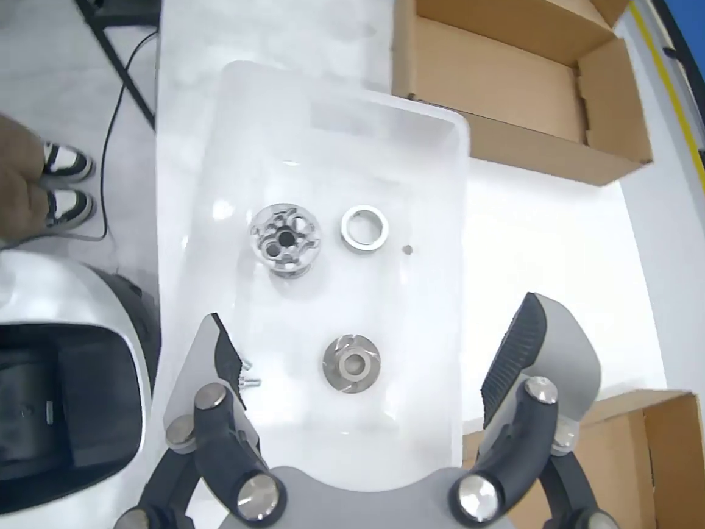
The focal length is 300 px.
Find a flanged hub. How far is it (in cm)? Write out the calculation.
Position in the image: (353, 365)
Edge pixels: (351, 334), (351, 394)
Size in pixels = 394 − 334 = 60 px
Real size ≈ 5.4 cm
Depth = focal length × real size / size in pixels = 300 × 5.4 / 60 = 27.0 cm
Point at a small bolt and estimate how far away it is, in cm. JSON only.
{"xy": [249, 382], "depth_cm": 25.5}
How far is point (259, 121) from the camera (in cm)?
27.3
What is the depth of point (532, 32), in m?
0.401
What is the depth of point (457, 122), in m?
0.246
